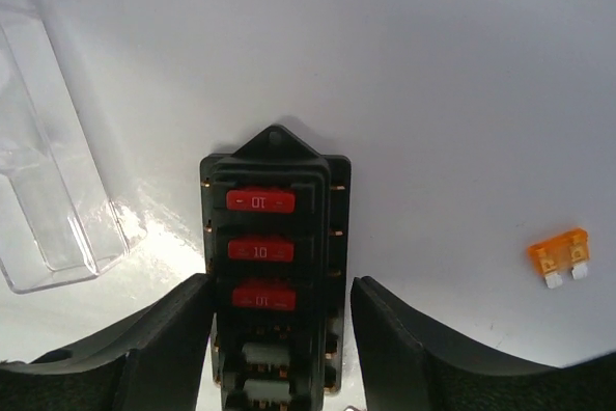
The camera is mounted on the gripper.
Question: Test item: indicate whether the small orange fuse at pixel (562,252) is located left or right of the gripper.
Answer: right

Question: Estimate how much forward motion is left before the fingertips draw even with the small orange fuse at pixel (562,252). [mm]
Answer: 6

Question: How far is the black fuse box at pixel (274,195) from where the fingertips are in mm?
Answer: 43

